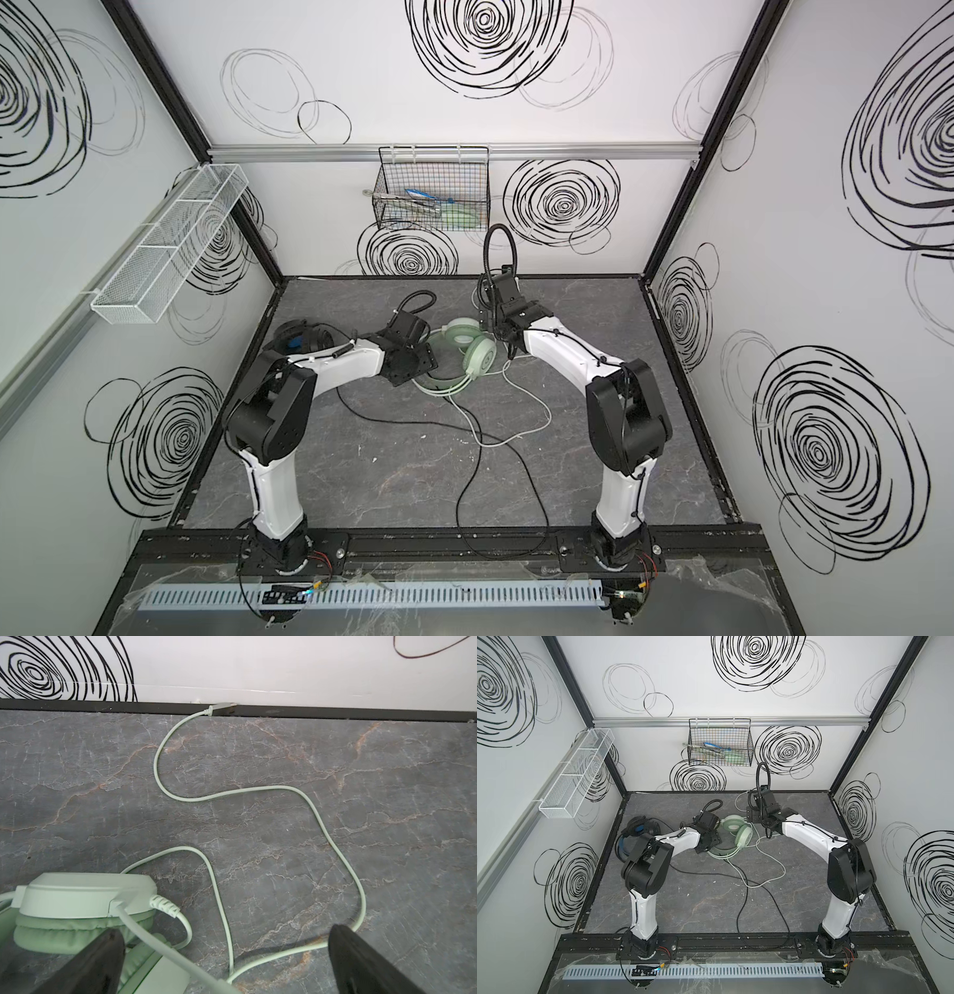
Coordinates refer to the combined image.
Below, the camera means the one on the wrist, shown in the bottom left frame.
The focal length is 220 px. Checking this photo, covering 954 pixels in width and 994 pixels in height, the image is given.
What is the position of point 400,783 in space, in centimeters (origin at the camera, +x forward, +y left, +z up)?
(31.7, -22.3, 4.1)

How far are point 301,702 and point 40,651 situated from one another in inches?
15.38

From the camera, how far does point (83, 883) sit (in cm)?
15.8

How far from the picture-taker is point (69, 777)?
0.909 feet

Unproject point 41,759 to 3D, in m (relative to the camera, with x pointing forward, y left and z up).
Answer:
(0.283, 0.269, 0.072)

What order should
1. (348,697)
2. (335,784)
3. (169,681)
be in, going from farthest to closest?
1. (348,697)
2. (169,681)
3. (335,784)

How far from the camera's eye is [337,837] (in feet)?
0.922

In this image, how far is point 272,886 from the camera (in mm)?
254

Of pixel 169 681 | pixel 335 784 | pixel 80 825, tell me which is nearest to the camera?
pixel 80 825

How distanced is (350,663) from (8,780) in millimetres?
488

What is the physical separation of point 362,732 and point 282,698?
0.434 ft

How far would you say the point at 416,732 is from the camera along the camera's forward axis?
13.79 inches

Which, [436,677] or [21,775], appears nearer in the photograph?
[21,775]

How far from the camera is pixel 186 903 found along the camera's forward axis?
24.0 cm

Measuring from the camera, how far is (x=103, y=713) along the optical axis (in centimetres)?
31.7

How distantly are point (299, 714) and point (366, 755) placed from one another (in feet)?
0.385

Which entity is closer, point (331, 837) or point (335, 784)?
point (331, 837)

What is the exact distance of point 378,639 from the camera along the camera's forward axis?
292 millimetres

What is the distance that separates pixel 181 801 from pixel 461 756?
0.409m

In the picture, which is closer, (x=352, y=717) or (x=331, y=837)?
(x=331, y=837)

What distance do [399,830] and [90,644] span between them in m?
0.469

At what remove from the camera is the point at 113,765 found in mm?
289

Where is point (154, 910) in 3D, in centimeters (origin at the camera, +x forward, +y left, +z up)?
(18.8, 7.3, -7.7)
